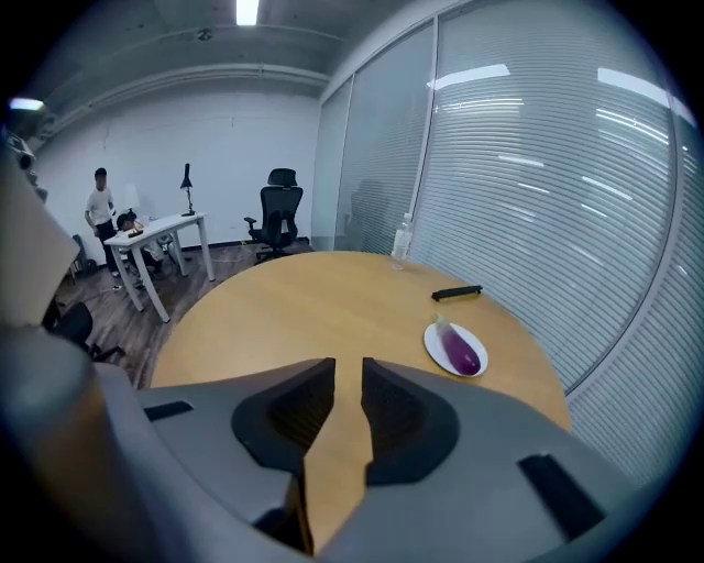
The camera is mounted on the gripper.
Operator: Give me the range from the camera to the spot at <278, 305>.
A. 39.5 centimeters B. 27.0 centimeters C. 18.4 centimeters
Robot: A
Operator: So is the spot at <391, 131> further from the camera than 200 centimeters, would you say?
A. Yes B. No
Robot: B
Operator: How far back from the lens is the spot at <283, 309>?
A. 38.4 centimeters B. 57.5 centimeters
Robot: A
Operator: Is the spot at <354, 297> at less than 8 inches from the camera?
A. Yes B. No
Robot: B
